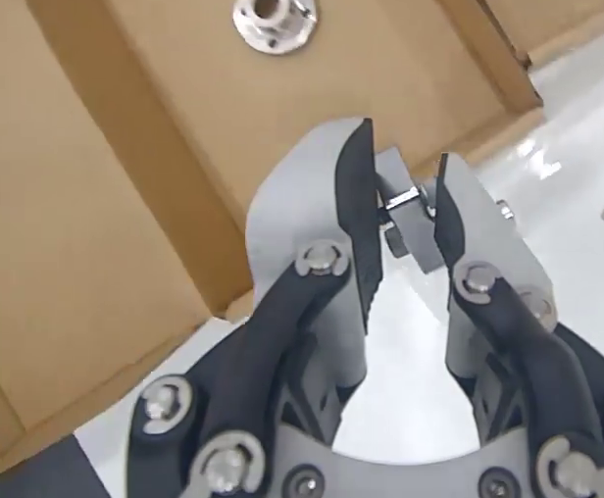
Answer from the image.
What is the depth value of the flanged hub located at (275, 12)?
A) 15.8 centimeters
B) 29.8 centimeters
B

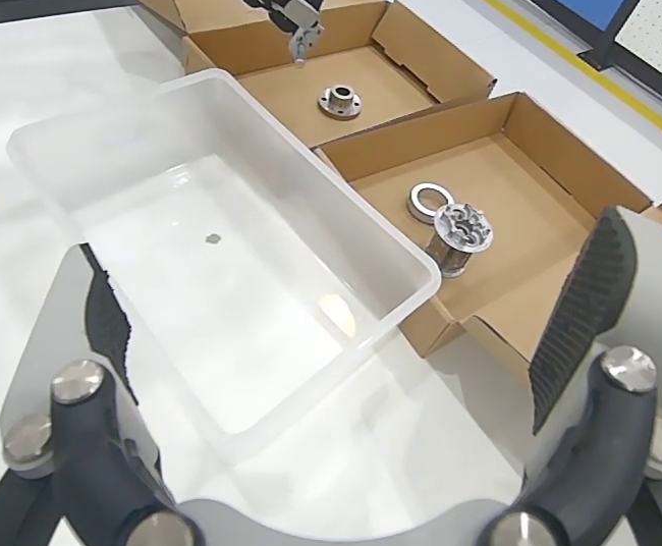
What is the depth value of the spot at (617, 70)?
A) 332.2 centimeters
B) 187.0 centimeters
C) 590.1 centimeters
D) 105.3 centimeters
B

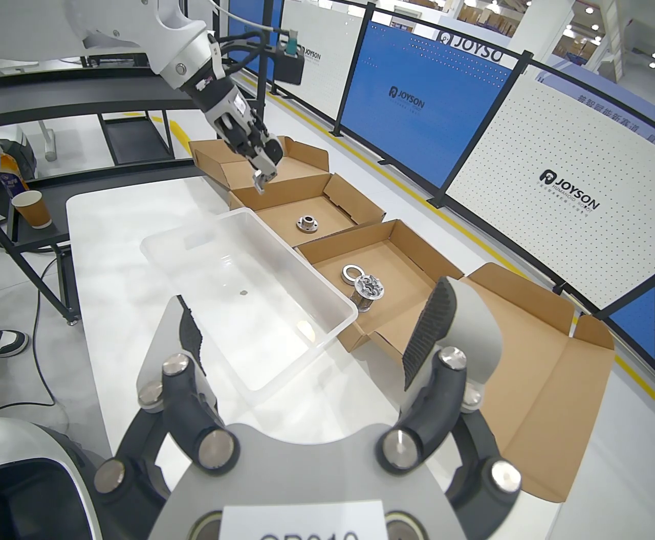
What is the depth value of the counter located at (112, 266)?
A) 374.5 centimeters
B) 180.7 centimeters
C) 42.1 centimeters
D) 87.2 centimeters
C

